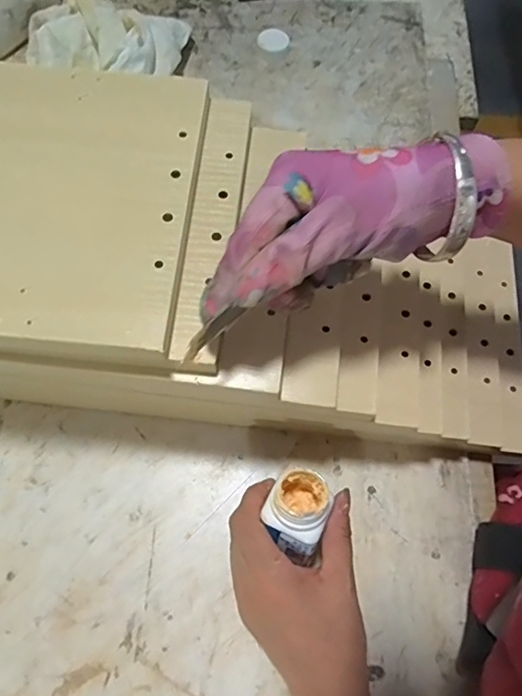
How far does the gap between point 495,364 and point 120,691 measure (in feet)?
1.166

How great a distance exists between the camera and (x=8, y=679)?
34.2 cm

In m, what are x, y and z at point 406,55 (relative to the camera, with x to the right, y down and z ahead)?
(0.164, -0.328, 0.584)

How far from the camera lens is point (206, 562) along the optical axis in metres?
0.375

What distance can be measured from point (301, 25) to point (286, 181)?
471mm

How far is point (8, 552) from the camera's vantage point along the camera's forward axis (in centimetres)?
37.3

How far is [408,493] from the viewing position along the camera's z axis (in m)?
0.394

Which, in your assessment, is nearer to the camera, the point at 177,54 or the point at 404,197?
the point at 404,197

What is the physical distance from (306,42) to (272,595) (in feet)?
1.868

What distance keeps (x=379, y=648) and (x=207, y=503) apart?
0.504ft

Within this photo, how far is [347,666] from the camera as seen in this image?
30.0 centimetres

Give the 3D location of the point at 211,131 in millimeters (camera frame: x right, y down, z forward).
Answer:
(-33, -145, 349)

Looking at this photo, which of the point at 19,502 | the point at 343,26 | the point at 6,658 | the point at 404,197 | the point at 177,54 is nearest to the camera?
the point at 404,197

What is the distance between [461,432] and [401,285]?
112 millimetres

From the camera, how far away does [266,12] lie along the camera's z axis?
0.611 metres

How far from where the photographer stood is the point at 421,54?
0.586m

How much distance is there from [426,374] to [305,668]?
200 mm

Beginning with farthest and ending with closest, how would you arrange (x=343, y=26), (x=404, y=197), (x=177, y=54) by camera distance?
(x=343, y=26) > (x=177, y=54) > (x=404, y=197)

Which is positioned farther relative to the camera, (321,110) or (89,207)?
(321,110)

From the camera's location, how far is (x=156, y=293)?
0.282 m

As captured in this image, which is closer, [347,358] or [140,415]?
[347,358]

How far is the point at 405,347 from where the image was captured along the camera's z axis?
35.8 cm

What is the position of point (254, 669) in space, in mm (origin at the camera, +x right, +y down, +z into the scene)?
(-4, 215, 348)
